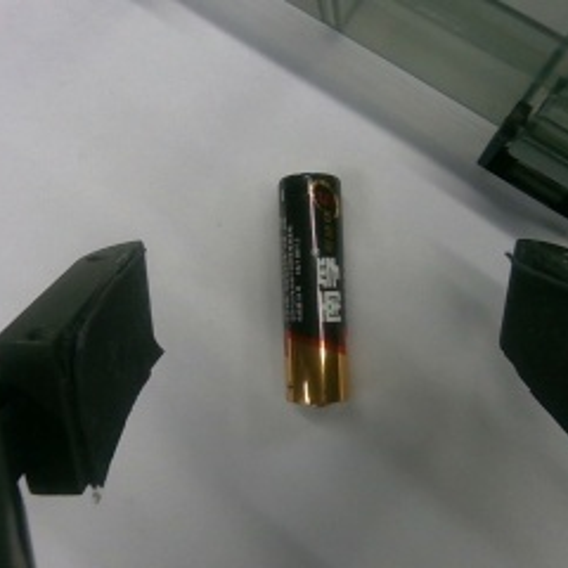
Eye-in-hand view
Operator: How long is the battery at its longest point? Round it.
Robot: About 5 cm.
